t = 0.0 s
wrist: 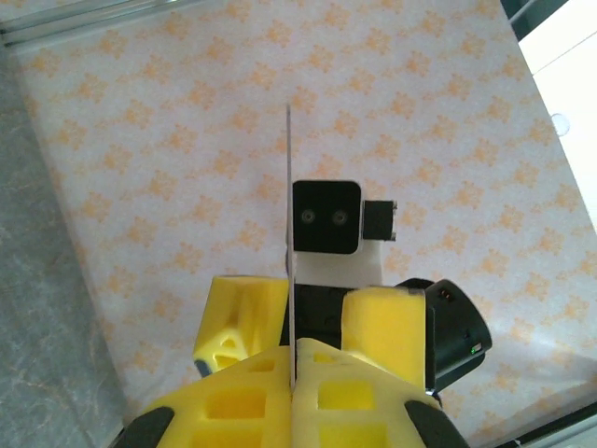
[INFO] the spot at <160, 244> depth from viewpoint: 66.9 centimeters
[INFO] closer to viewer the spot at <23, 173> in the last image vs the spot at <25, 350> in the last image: the spot at <25, 350> in the last image
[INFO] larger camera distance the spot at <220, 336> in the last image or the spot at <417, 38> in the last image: the spot at <417, 38> in the last image
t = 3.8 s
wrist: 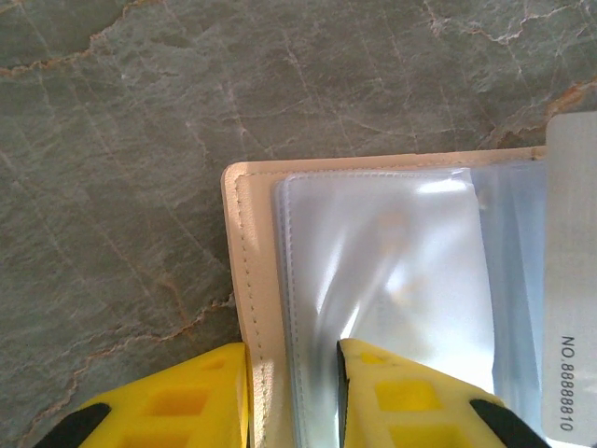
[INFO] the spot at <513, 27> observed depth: 12.5 centimeters
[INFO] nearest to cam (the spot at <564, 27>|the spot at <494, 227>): the spot at <494, 227>
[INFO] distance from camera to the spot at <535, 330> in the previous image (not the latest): 71.5 centimeters
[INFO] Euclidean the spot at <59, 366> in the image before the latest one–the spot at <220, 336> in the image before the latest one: 44.4 centimeters
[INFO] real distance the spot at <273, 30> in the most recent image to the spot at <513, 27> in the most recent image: 8.4 centimeters
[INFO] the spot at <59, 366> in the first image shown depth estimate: 45.7 centimeters
